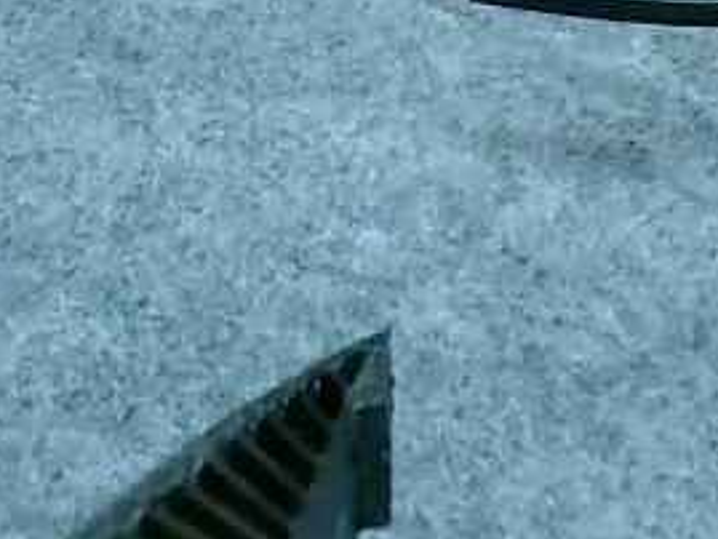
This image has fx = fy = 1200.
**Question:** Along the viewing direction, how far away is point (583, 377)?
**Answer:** 19.7 cm

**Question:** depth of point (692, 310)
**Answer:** 19.9 cm

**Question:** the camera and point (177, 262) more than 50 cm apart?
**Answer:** Nope

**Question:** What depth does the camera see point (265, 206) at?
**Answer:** 22.4 cm

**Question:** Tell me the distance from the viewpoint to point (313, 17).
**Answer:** 24.4 cm

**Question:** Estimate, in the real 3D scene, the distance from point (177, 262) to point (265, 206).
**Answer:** 1.9 cm

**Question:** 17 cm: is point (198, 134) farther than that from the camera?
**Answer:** Yep

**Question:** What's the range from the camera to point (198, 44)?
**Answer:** 24.6 cm

